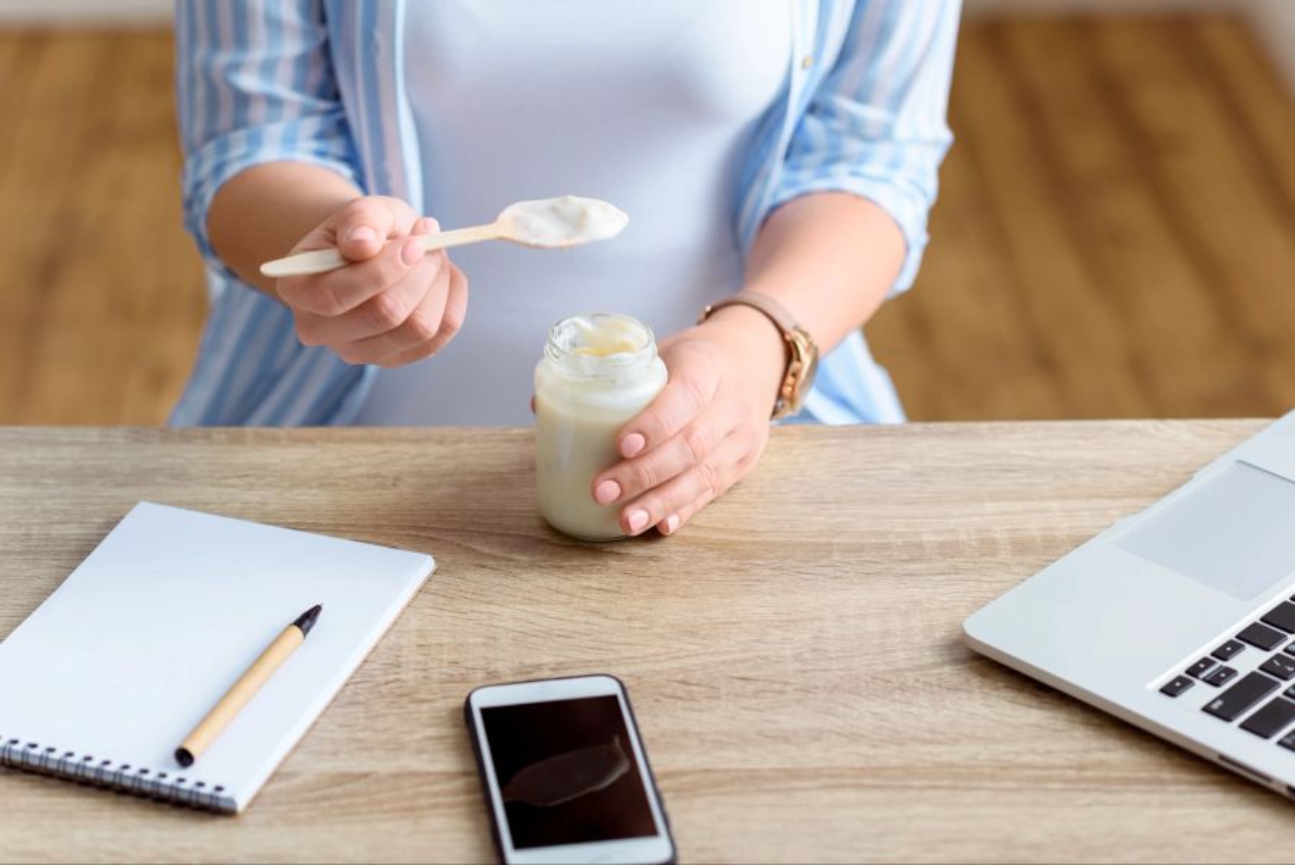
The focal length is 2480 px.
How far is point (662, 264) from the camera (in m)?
1.495
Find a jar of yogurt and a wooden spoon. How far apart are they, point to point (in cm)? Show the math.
Jar of yogurt: pixel (587, 415), depth: about 116.2 cm
Wooden spoon: pixel (508, 225), depth: about 117.0 cm
Difference across the image: about 9.7 cm
Depth difference = 117.0 - 116.2 = 0.8 cm
Distance = sqrt(difference across the image^2 + depth difference^2) = sqrt(9.7^2 + 0.8^2) = 9.7 cm
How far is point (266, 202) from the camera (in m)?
1.363
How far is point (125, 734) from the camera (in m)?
1.052
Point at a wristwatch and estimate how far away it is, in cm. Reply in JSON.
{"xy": [794, 346], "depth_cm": 131.7}
